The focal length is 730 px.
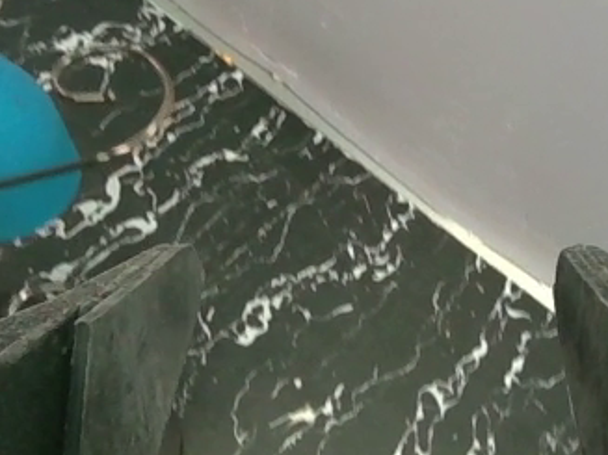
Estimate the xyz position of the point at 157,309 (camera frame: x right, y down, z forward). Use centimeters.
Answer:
(-2.4, 1.4, 13.0)

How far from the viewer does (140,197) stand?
2.171 ft

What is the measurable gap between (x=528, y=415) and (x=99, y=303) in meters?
0.547

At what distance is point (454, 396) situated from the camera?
59.7 cm

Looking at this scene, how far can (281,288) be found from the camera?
631 mm

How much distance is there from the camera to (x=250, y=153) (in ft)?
2.272

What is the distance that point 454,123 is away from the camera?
0.616m

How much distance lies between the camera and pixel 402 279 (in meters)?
0.643

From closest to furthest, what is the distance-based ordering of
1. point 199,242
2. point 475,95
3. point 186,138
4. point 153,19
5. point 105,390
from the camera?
point 105,390
point 475,95
point 199,242
point 186,138
point 153,19

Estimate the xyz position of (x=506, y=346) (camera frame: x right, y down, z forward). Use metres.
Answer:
(0.174, 0.103, 0.620)

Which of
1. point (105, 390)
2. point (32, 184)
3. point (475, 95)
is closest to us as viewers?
point (105, 390)

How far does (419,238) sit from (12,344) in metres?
0.585

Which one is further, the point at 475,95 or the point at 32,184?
the point at 475,95

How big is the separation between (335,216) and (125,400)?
1.823 ft

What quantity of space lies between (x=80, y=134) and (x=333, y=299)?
274 mm

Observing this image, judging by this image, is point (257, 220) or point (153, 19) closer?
point (257, 220)

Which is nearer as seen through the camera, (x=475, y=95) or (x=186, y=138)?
(x=475, y=95)

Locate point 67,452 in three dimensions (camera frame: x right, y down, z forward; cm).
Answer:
(-2.9, 2.8, 9.8)

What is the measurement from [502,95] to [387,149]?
16.0cm

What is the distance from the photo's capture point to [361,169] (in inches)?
27.30

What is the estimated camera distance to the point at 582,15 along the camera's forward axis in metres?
0.464

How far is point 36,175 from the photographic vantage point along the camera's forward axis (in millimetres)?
407

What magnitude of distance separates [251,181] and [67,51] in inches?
8.92
